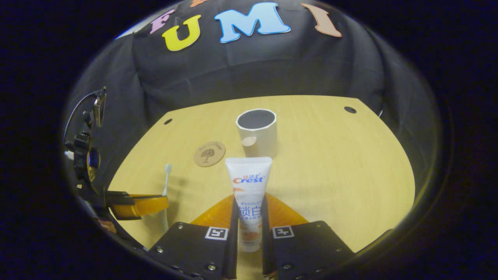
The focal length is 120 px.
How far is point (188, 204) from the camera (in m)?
0.21
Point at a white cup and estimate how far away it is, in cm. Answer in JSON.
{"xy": [256, 121], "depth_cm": 26.6}
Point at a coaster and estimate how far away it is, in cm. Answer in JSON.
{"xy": [210, 153], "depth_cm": 31.1}
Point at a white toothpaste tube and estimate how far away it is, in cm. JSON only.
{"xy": [248, 168], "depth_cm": 11.6}
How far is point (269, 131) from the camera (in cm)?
20.8
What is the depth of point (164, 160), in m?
0.33
